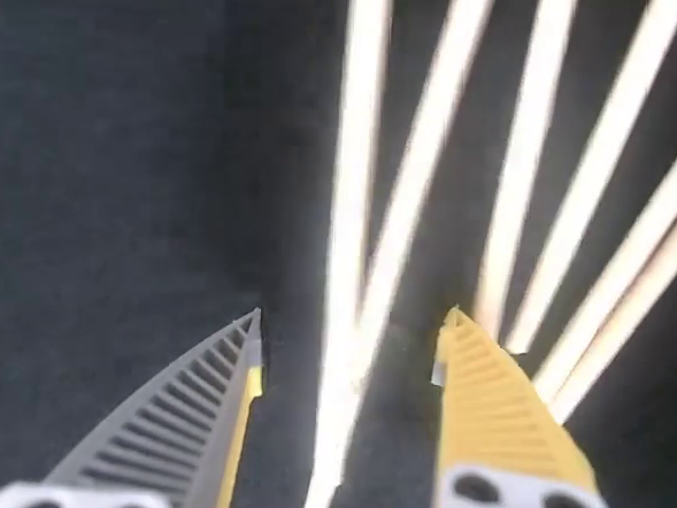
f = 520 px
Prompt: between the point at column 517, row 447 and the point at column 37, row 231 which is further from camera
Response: the point at column 37, row 231

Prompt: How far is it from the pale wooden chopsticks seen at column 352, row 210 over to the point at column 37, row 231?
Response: 8.4 cm

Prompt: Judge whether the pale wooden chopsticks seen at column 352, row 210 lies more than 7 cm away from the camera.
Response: yes

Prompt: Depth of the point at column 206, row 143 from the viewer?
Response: 12.7 cm

